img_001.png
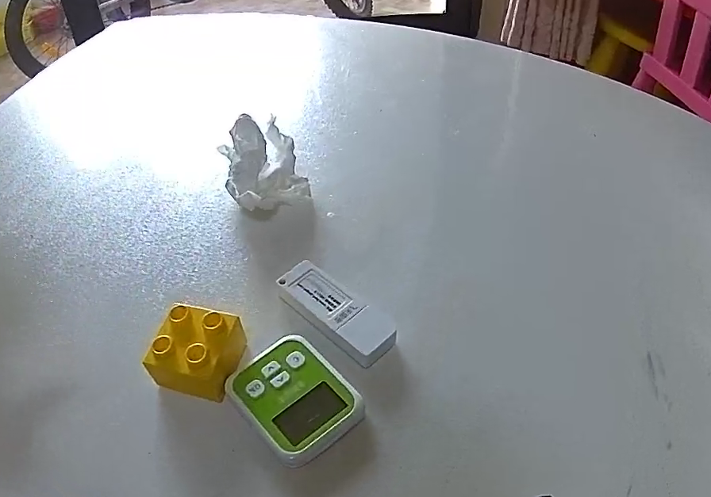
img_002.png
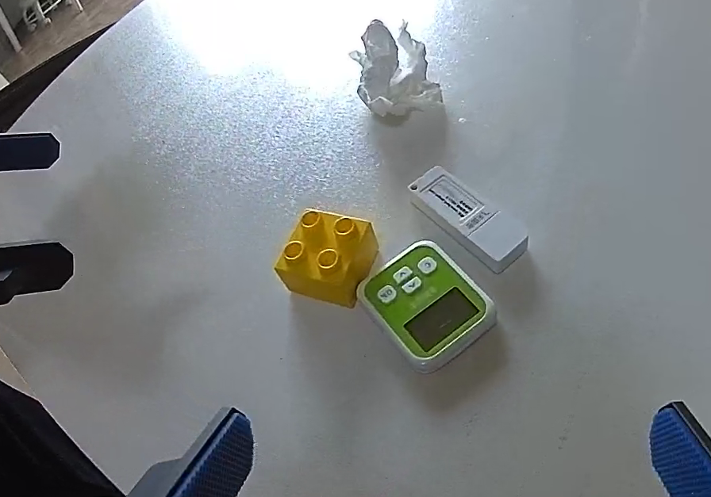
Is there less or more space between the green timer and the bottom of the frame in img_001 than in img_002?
less
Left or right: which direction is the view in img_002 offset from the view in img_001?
left
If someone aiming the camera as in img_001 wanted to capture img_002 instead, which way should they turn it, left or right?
left
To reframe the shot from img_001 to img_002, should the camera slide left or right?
left
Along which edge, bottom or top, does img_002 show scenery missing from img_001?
bottom
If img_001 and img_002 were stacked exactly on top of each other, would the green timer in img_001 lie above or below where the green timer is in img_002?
below
